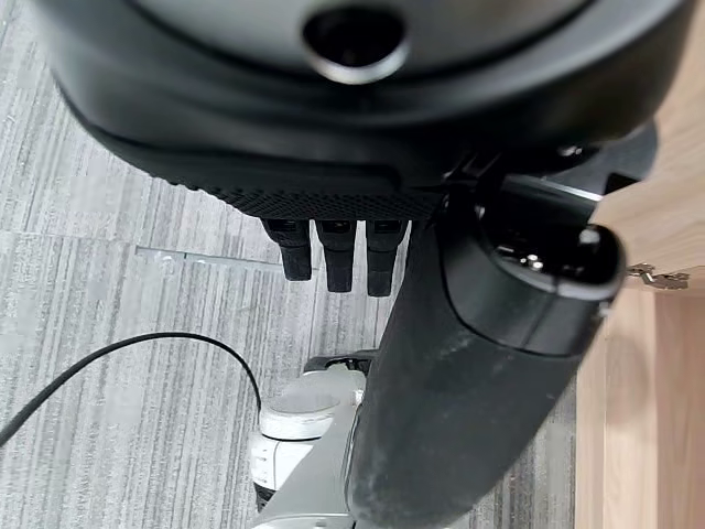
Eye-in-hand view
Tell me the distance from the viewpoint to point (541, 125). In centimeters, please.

5.2 cm

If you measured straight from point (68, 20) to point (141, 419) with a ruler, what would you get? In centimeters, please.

65.7 cm

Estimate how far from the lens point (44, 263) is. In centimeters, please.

54.6 cm

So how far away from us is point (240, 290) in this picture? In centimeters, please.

58.9 cm

